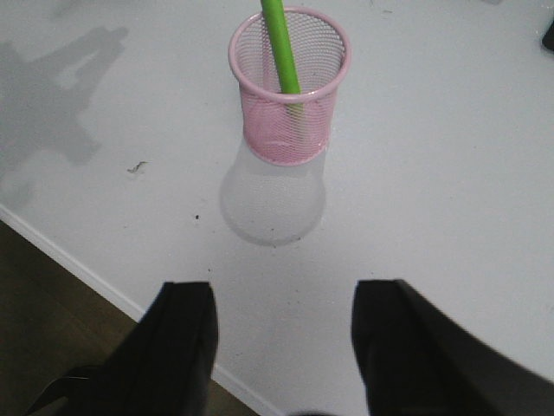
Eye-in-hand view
Question: Figure out the depth difference between the point at (158, 308) and the closer point at (533, 403)
1) 0.053m
2) 0.034m
Answer: 2)

Question: Figure out the depth difference between the point at (33, 281) and the closer point at (131, 286)
1) 2.052m
2) 3.249m
3) 1.296m
4) 0.819m
Answer: 4)

Question: Figure out the depth difference between the point at (83, 325) and the closer point at (111, 37)
1) 0.311m
2) 0.148m
3) 0.655m
4) 1.378m
Answer: 3)

Question: How far does the point at (313, 259) lie from the point of view of this shot?
1) 0.227m
2) 0.348m
Answer: 2)

